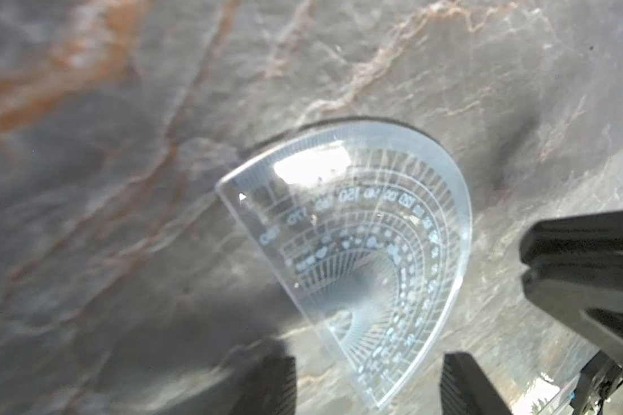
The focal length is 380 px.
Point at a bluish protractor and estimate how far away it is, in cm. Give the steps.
Location: (360, 247)
Edges: (290, 299), (462, 178)
Size in pixels = √((462 − 290)² + (299 − 178)²) = 210 px
Physical size ≈ 5.7 cm
Distance from the camera = focal length × physical size ÷ size in pixels = 380 × 5.7 ÷ 210 = 10.3 cm
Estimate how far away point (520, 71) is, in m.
0.110
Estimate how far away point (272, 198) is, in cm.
7.7
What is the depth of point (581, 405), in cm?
33.5
